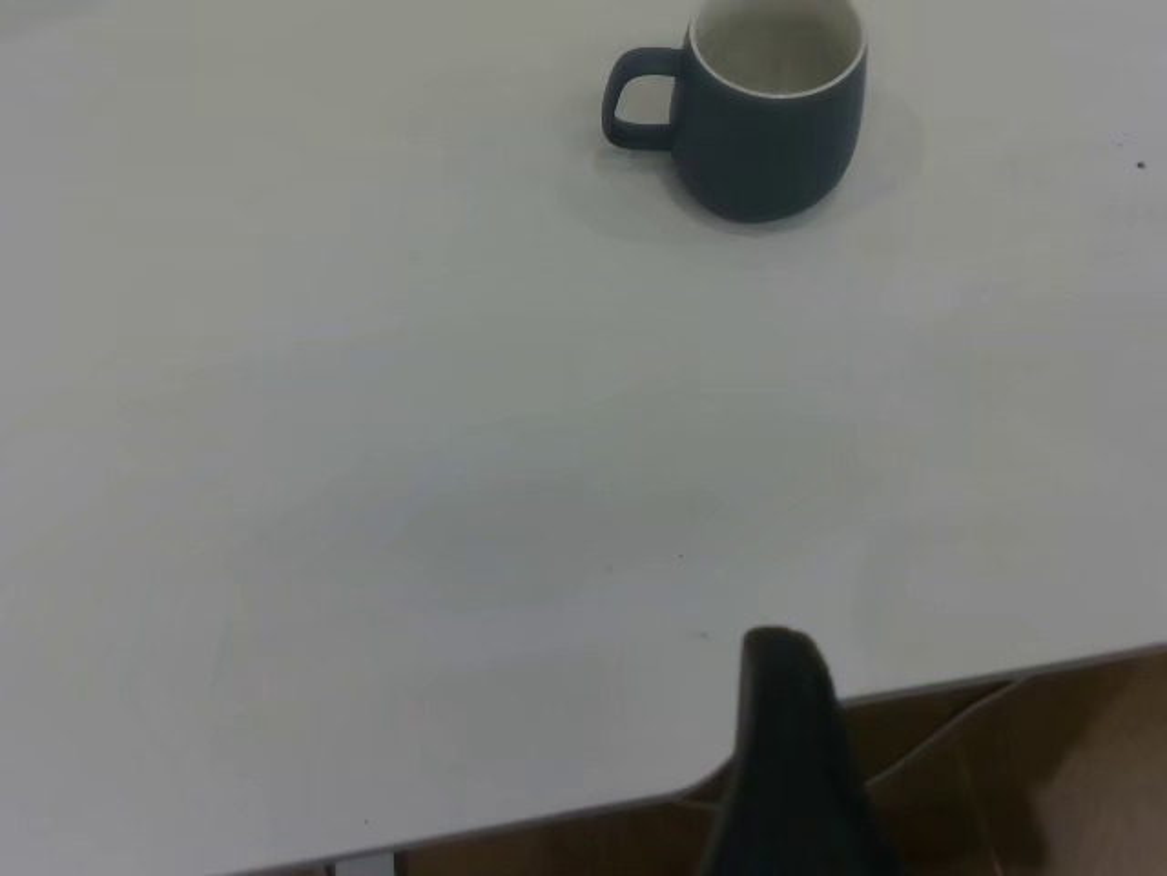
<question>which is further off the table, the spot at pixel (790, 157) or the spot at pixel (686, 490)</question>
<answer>the spot at pixel (790, 157)</answer>
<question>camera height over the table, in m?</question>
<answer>about 0.468 meters</answer>
